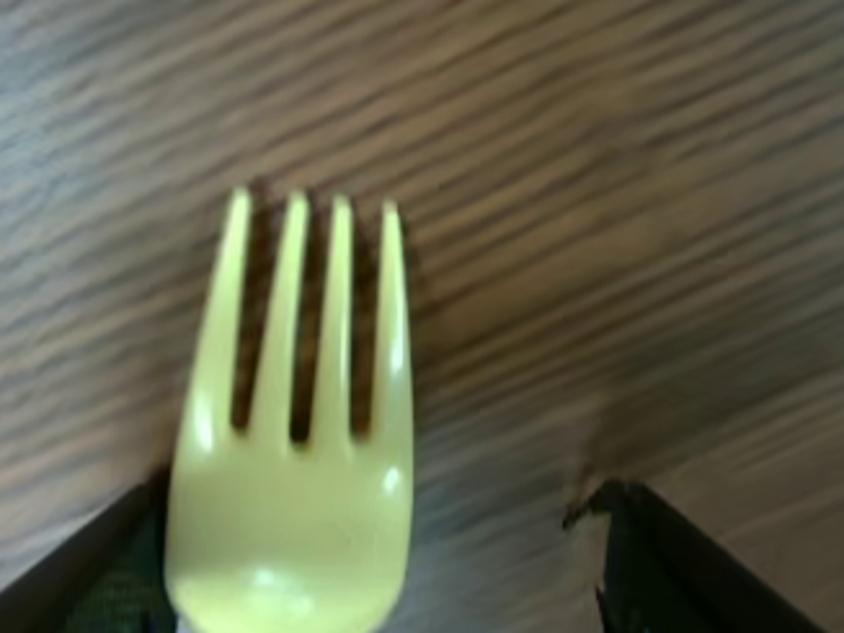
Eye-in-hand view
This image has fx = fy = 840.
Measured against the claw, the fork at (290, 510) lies left.
